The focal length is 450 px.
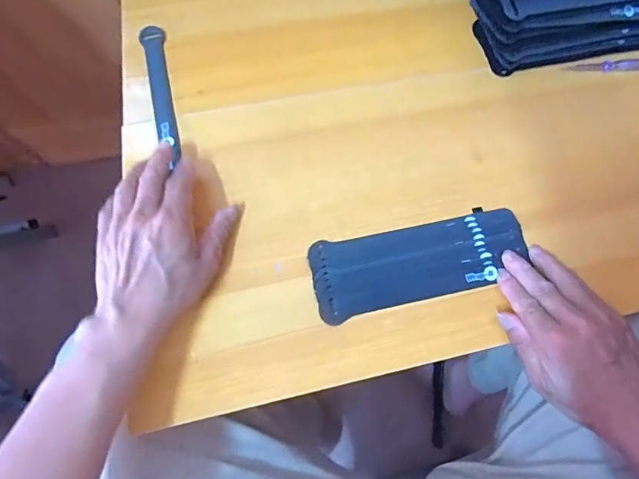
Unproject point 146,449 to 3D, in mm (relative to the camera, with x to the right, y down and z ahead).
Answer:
(-139, 172, 402)

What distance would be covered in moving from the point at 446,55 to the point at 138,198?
0.36 meters

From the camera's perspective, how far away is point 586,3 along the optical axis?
0.44 metres

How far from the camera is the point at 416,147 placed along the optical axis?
452mm

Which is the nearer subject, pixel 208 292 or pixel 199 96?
pixel 208 292

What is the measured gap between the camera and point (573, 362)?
1.077 ft

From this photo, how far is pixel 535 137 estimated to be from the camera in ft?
1.50

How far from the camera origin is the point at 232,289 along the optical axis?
41.2 cm

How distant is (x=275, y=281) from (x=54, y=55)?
67.6cm

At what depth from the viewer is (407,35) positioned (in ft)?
1.70

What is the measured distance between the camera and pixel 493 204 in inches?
16.70

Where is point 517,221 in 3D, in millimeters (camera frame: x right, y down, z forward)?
(196, -18, 417)

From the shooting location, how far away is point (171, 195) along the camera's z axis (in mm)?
402

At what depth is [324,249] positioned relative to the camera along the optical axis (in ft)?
1.39

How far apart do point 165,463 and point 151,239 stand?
0.616 ft

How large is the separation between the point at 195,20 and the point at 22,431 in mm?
443

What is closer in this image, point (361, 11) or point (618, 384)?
point (618, 384)

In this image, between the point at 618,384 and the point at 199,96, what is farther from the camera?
the point at 199,96

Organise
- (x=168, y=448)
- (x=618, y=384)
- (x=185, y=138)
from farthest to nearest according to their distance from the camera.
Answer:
(x=185, y=138) → (x=168, y=448) → (x=618, y=384)

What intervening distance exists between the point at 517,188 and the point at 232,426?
0.36 metres

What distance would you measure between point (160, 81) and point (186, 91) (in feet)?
0.11

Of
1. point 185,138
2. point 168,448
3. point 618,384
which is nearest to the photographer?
point 618,384

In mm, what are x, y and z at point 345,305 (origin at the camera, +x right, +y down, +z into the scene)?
(25, 58, 403)
